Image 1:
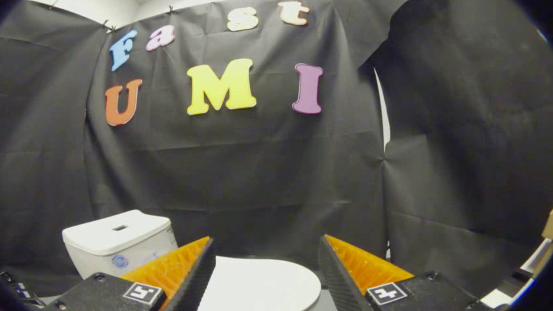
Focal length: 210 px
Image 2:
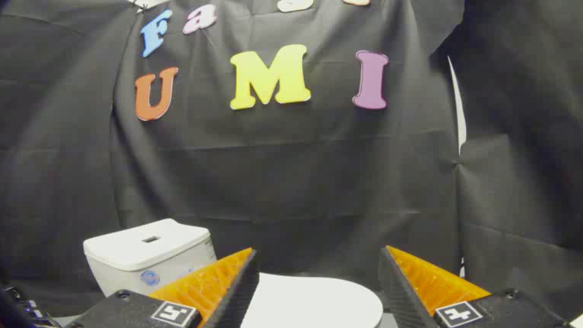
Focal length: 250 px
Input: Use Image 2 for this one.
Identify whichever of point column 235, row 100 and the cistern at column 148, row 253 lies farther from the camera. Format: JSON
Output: {"value": "point column 235, row 100"}
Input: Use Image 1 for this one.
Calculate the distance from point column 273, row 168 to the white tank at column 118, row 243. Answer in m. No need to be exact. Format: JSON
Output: {"value_m": 0.84}
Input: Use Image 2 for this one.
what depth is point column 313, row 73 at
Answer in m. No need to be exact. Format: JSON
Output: {"value_m": 1.05}
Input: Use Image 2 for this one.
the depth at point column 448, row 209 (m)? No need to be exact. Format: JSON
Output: {"value_m": 0.83}
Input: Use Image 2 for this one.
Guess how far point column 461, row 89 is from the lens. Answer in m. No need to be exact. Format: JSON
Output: {"value_m": 0.72}
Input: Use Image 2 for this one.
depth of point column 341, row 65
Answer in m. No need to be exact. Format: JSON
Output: {"value_m": 1.03}
